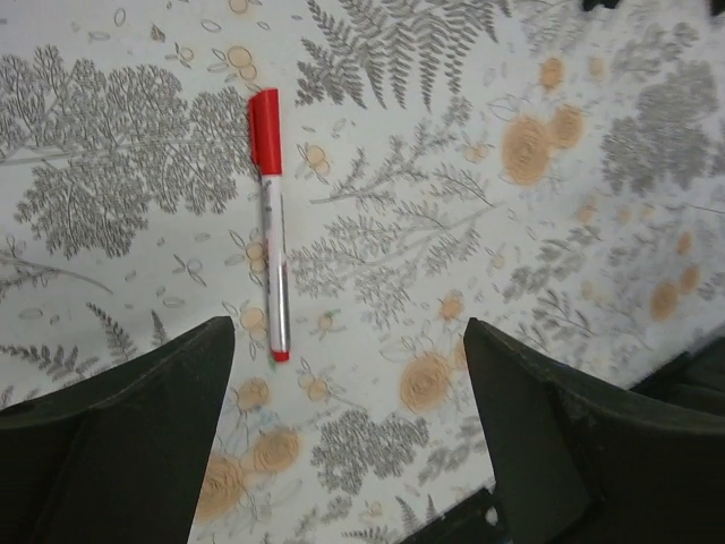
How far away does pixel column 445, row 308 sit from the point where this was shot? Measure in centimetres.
Around 29.6 centimeters.

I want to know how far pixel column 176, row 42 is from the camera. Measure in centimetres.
The camera is 20.3 centimeters from pixel column 176, row 42.

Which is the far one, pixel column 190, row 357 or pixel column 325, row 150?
pixel column 325, row 150

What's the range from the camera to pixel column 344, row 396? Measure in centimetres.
I'd estimate 27.4 centimeters.

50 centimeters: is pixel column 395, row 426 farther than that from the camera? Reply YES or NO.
NO

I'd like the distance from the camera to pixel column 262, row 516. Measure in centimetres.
Its depth is about 26.3 centimeters.

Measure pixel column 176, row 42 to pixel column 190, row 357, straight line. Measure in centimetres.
Roughly 16.1 centimeters.

